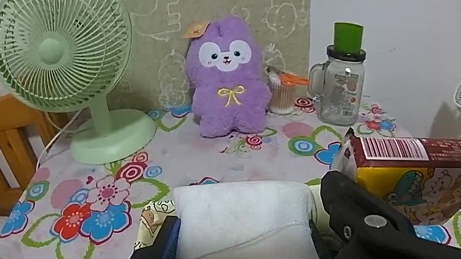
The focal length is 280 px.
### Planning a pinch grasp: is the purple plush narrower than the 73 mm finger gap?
No

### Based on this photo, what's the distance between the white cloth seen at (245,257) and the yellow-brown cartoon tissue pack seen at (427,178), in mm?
Close to 81 mm.

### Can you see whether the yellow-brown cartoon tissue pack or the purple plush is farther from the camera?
The purple plush is further.

